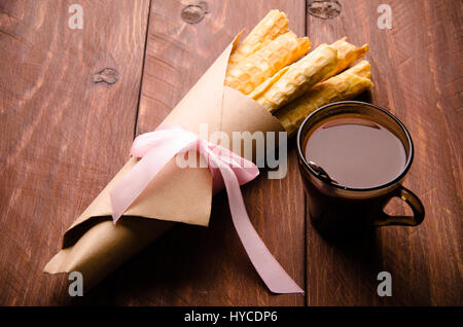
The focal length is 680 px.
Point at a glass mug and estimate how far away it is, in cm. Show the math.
Position in the image: (351, 201)
Edge pixels: (342, 102), (363, 231)
Size in pixels = sqrt((363 - 342)^2 + (231 - 102)^2) = 131 px
True size ≈ 8.7 cm
Depth = focal length * true size / size in pixels = 680 * 8.7 / 131 = 45.2 cm
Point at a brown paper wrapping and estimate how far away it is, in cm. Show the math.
Position in the image: (166, 187)
Edge pixels: (69, 271), (242, 95)
Size in pixels = sqrt((242 - 69)^2 + (271 - 95)^2) = 247 px
True size ≈ 16.9 cm
Depth = focal length * true size / size in pixels = 680 * 16.9 / 247 = 46.5 cm
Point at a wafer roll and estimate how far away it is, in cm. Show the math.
Position in the image: (325, 95)
Edge pixels: (280, 121), (369, 70)
Size in pixels = sqrt((369 - 280)^2 + (121 - 70)^2) = 103 px
True size ≈ 7.8 cm
Depth = focal length * true size / size in pixels = 680 * 7.8 / 103 = 51.5 cm
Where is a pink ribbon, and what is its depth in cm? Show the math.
Position in the image: (221, 172)
Edge pixels: (137, 137), (301, 289)
Size in pixels = sqrt((301 - 137)^2 + (289 - 137)^2) = 224 px
True size ≈ 15.6 cm
Depth = focal length * true size / size in pixels = 680 * 15.6 / 224 = 47.4 cm
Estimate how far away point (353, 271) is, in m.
0.484
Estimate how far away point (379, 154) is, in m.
0.451
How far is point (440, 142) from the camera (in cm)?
52.6
